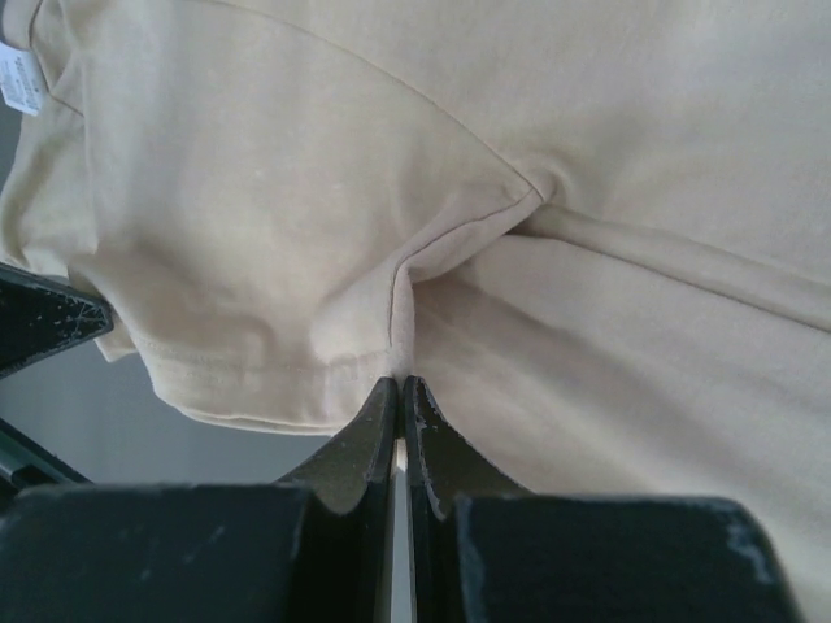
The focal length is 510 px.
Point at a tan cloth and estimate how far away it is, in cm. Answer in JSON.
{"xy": [249, 169], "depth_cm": 19.4}
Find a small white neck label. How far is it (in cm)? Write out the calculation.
Position in the image: (21, 78)
Edges: (23, 51), (23, 112)
Apparent size = 112 − 51 = 61 px
Actual size ≈ 3.0 cm
Distance = focal length × actual size / apparent size = 510 × 3.0 / 61 = 25.1 cm
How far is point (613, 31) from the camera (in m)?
0.140
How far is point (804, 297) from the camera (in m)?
0.138
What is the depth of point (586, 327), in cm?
16.3
